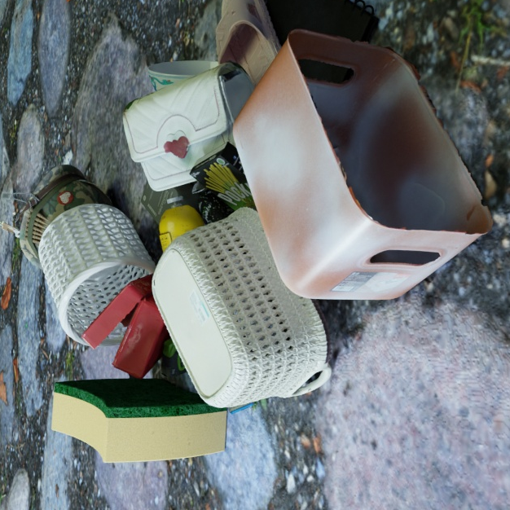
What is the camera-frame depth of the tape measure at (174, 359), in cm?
120.0
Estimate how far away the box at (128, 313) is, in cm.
118.9
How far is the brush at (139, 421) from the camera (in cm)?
116.0
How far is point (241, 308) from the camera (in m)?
0.88
